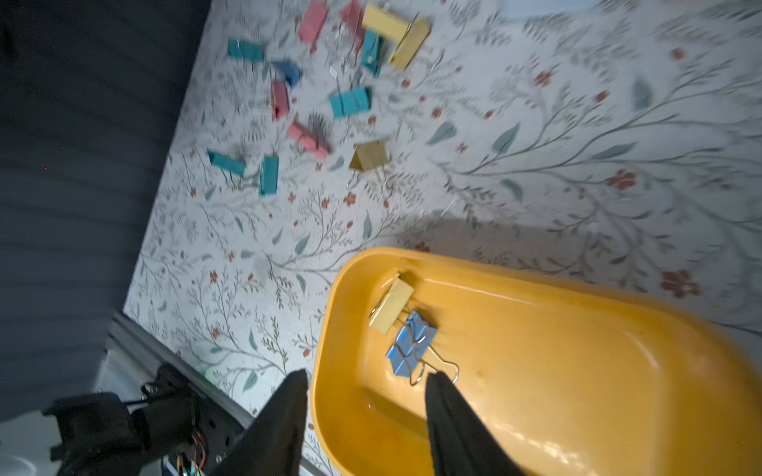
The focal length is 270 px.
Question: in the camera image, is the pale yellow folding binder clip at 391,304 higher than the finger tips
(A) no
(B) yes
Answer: B

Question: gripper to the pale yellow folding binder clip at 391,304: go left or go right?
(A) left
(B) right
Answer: B

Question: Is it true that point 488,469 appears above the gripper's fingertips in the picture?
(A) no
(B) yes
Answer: A

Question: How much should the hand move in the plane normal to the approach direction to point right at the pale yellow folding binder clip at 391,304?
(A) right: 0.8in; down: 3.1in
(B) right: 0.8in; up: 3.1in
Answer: A

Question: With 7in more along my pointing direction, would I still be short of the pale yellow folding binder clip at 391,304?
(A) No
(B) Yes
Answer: A

